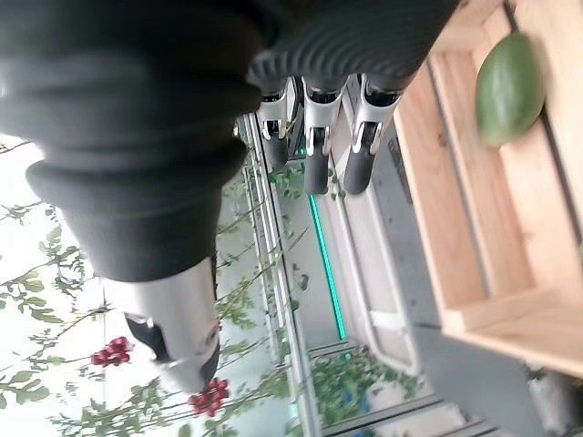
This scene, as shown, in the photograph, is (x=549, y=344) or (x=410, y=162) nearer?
(x=549, y=344)

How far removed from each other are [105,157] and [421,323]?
76.4 cm

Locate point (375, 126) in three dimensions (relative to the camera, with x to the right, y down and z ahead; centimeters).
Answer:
(4.9, -5.4, 14.5)

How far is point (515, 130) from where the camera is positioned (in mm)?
324

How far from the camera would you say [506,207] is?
0.369 meters

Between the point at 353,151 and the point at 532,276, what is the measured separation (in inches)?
13.94

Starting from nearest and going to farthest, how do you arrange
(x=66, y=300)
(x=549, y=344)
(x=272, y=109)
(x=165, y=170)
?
(x=165, y=170) < (x=272, y=109) < (x=549, y=344) < (x=66, y=300)

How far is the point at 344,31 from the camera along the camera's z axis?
0.227 ft

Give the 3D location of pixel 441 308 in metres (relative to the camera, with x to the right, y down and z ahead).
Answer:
(0.203, 0.094, 0.358)

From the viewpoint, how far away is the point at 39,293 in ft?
2.365

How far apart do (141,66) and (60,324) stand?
89.4 centimetres

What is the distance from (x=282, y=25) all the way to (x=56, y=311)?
901mm

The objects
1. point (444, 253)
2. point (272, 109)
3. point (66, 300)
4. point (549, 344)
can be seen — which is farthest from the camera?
point (66, 300)

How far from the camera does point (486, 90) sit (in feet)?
1.078

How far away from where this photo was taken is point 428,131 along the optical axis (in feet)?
1.250

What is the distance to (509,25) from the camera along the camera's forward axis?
1.089 ft

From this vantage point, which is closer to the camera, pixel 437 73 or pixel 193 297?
pixel 193 297

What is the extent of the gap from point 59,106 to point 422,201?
1.282 ft

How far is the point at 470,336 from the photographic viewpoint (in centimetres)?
32.5

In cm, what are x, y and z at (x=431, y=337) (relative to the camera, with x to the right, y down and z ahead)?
(34.7, 23.8, 65.1)

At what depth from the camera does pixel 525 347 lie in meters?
0.254

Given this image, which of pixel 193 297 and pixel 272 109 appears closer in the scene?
pixel 193 297

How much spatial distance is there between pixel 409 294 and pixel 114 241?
2.460ft
